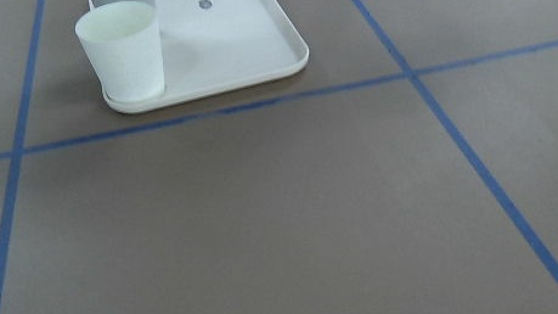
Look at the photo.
the cup at <118, 33> width, estimated (centimeters) = 6.9
the cup at <118, 33> range from camera (centimeters) = 56.0
straight-line distance the cup at <118, 33> to the tray at <229, 38> (centimeters) = 14.3
